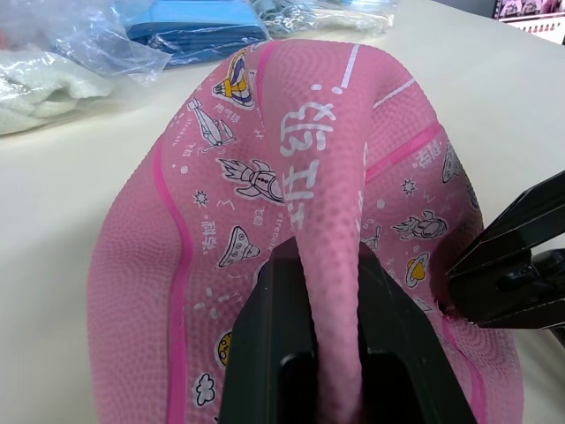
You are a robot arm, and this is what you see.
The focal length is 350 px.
depth to the spot at pixel [185, 391] = 0.08m.
depth to the spot at pixel [342, 46] = 0.08m.
depth to the spot at pixel [235, 125] = 0.11m.
depth to the spot at pixel [366, 290] = 0.06m.
depth to the spot at pixel [207, 285] = 0.10m.
depth to the spot at pixel [86, 71] = 0.31m.
